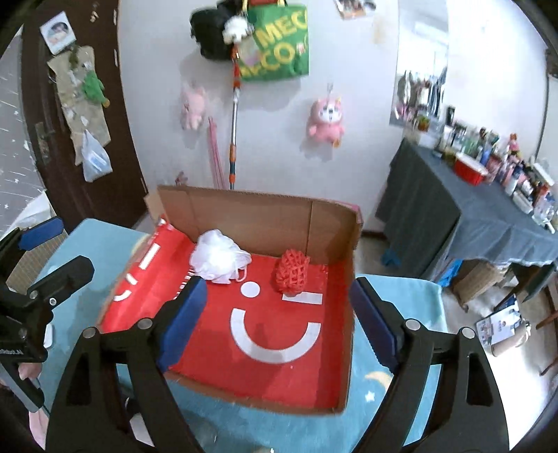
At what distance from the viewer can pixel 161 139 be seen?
1272 millimetres

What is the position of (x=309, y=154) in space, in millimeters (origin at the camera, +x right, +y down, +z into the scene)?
(174, -407, 1168)

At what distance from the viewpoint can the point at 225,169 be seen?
52.88 inches

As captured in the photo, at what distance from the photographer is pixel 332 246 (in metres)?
0.357

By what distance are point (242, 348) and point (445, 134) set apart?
116.6 centimetres

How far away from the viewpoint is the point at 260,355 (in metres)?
0.266

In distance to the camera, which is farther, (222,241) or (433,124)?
(433,124)

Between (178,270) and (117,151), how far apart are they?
55.48 inches

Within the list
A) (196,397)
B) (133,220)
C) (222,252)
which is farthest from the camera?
(133,220)

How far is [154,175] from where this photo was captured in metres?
1.502

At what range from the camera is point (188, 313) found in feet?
0.282

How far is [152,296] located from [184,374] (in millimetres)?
149

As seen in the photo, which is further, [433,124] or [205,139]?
[205,139]

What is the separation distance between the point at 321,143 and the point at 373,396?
113.9 cm

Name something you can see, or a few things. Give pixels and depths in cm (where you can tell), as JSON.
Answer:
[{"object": "blue cloth", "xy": [100, 244], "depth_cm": 42.5}, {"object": "red net ball", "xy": [293, 273]}]

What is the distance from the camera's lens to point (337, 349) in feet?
0.838

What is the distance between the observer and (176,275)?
1.203ft

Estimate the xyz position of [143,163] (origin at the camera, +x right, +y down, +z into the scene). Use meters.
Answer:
(-1.100, -0.505, 1.445)
